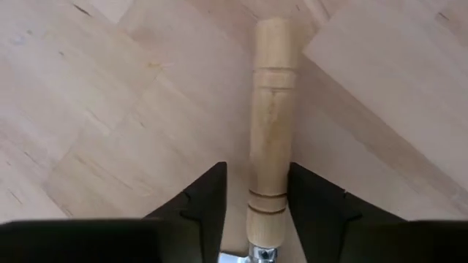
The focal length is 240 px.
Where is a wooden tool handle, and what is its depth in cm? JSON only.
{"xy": [275, 52], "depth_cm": 9.0}
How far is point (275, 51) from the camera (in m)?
0.090
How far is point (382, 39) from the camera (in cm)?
10.4
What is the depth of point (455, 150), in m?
0.103
